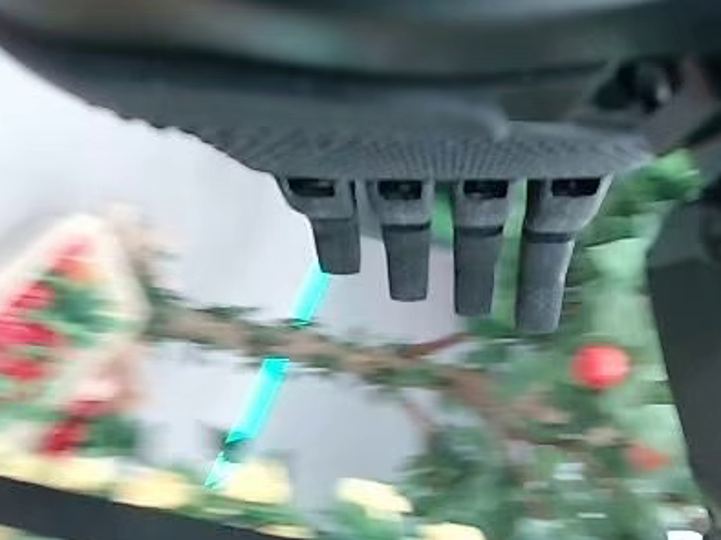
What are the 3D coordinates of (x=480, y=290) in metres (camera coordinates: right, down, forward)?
(0.036, 0.006, 0.162)

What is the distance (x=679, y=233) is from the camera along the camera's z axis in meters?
0.074

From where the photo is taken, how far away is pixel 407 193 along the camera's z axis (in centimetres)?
13.6

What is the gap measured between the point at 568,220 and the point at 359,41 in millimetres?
87

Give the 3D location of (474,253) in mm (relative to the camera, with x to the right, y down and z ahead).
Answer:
(32, -4, 151)

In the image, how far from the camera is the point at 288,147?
0.070 meters

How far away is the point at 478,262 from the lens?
15.5 centimetres

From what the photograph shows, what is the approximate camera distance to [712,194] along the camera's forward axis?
67 mm

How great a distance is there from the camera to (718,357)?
0.239 ft

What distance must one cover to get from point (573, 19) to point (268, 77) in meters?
0.027

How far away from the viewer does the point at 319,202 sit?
12.8 centimetres

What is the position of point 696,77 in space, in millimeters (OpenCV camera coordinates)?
(32, -18, 52)

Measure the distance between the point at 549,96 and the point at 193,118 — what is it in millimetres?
36

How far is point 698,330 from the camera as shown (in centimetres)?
7.5

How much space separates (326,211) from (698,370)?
0.085 metres

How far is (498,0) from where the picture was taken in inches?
1.83
